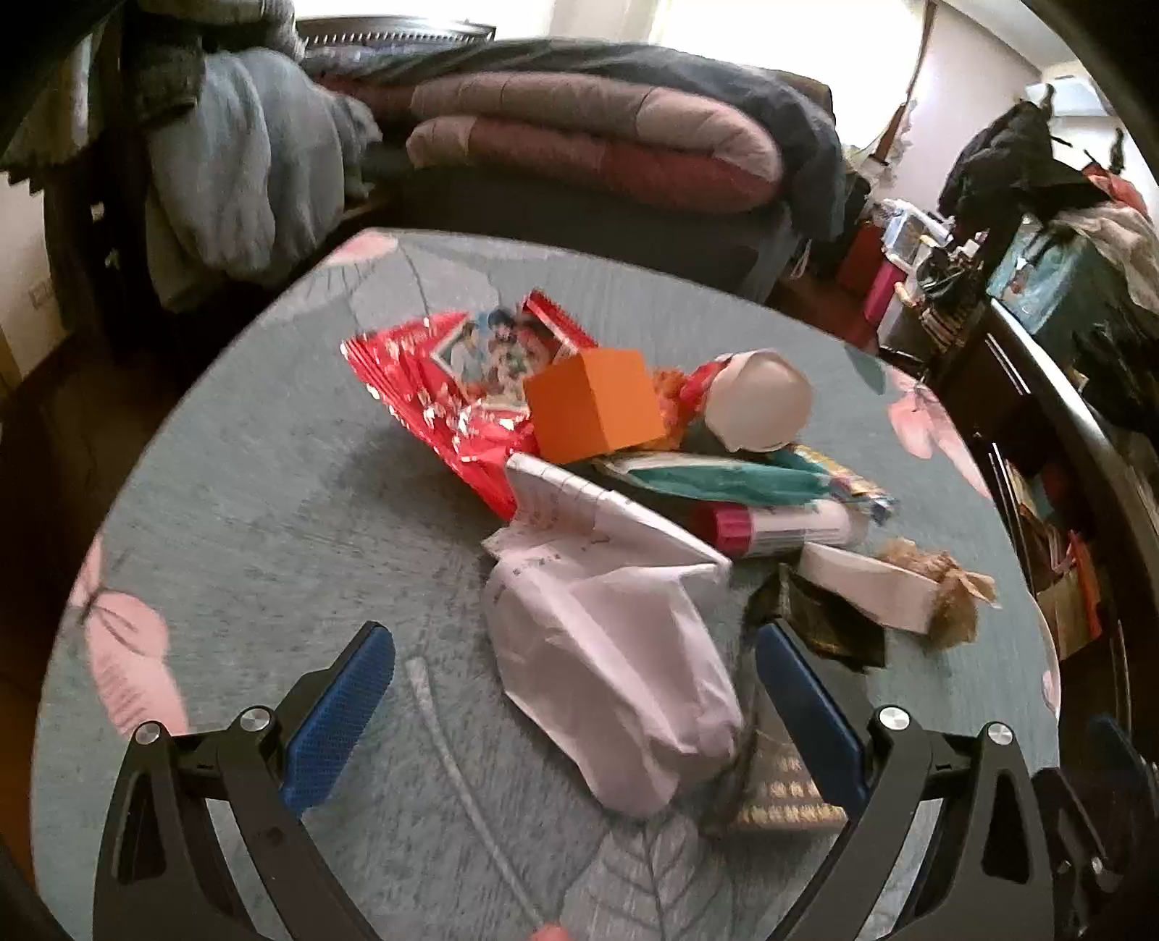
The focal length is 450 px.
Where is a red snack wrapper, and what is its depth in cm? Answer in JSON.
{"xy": [448, 373], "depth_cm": 16.4}
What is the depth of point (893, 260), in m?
1.578
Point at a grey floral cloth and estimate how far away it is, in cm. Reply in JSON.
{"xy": [279, 517], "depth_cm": 14.1}
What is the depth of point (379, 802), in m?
0.094
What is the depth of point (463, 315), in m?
0.177
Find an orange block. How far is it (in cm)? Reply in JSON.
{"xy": [593, 403], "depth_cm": 13.8}
